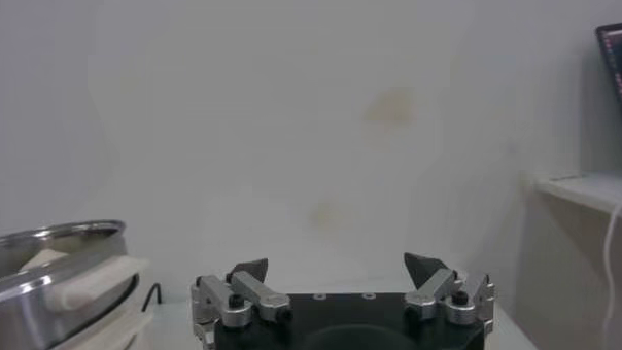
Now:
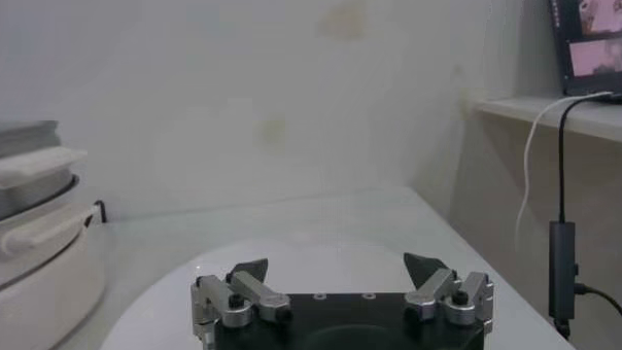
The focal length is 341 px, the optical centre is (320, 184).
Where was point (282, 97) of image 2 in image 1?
[332, 183]
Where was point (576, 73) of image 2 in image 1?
out of view
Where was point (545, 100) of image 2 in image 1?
[620, 182]
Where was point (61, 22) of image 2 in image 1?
[137, 123]
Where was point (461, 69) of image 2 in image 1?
[518, 149]
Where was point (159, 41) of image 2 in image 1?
[218, 136]
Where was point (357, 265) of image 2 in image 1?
out of view
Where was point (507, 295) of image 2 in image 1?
out of view
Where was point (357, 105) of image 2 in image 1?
[408, 189]
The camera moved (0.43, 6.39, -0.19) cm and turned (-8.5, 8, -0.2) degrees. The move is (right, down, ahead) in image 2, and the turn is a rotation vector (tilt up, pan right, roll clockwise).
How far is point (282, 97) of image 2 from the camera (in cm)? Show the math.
Same point in image 1: (332, 183)
Lens distortion: small
With the camera's turn undone = (332, 183) rotated by (8.5, -8, 0.2) degrees = (284, 132)
Shift in y = 132 - 97 = 35 px
Pixels from centre = 132 - 184 = -52 px
Depth = (focal length * move down - pixels from centre * move ahead) / shift = (341 * 6.39 - (-52) * (-0.19)) / 35 = (2178.99 - 9.88) / 35 = 2169.11 / 35 = 62.0 cm
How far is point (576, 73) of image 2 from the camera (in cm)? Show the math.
Same point in image 1: out of view, so can't triangulate
Estimated depth ≈ 57.8 cm
